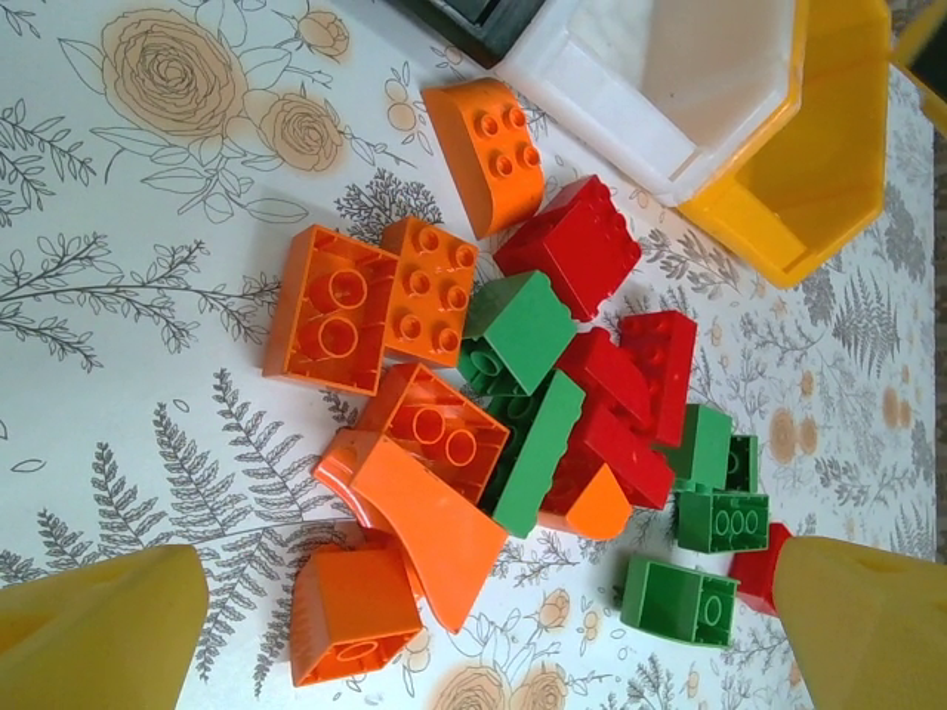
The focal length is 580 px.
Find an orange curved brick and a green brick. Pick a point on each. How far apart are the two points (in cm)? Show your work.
Orange curved brick: pixel (478, 119), depth ≈ 22.2 cm
Green brick: pixel (518, 332), depth ≈ 21.4 cm
Offset across the image ≈ 8.4 cm
Depth offset = 22.2 - 21.4 = 0.8 cm
Total distance = sqrt(offset across the image^2 + depth offset^2) = sqrt(8.4^2 + 0.8^2) = 8.4 cm
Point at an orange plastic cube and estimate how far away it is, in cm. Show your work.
Pixel: (327, 340)
Edge pixels: (319, 383), (348, 237)
Size in the image = sqrt((348 - 319)^2 + (383 - 237)^2) = 149 px
True size ≈ 4.7 cm
Depth = focal length * true size / size in the image = 580 * 4.7 / 149 = 18.3 cm
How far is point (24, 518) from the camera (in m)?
0.15
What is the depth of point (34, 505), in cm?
15.0
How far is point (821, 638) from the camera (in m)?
0.08
